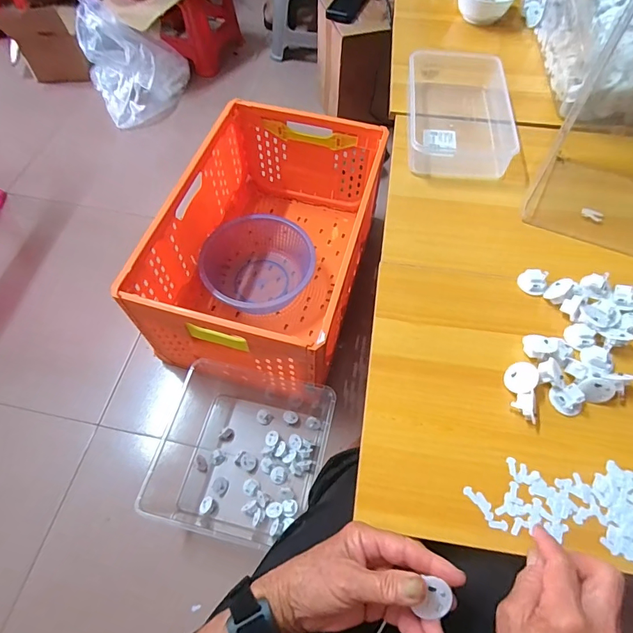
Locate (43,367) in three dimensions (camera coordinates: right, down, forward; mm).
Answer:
(-803, 151, 1213)

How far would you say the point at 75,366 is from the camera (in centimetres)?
129.7

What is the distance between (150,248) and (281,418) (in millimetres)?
451

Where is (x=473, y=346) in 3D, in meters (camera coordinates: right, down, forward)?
(0.178, 0.034, 0.467)

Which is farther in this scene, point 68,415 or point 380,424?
point 68,415

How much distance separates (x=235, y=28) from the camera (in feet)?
5.216

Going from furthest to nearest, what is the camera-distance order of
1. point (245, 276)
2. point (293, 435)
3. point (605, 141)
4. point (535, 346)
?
1. point (245, 276)
2. point (293, 435)
3. point (605, 141)
4. point (535, 346)

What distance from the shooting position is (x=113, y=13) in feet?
4.147

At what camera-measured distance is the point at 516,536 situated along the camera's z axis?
1.203 ft

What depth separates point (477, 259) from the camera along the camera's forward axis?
523 mm

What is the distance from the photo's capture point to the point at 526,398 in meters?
0.408

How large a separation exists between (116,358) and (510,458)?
4.314 feet

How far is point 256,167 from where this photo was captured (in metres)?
1.174

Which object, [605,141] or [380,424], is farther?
[605,141]

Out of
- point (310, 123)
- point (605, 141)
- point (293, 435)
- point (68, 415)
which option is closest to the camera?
point (605, 141)

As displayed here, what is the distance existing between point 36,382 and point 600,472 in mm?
1367

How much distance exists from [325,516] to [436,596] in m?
0.146

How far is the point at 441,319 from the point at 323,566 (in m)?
0.285

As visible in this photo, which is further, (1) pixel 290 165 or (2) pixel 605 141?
(1) pixel 290 165

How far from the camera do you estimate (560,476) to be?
0.392 m

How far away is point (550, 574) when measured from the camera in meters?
0.310

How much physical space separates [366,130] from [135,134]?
0.937m

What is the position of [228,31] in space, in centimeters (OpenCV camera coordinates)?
(-33.4, -108.1, 156.4)
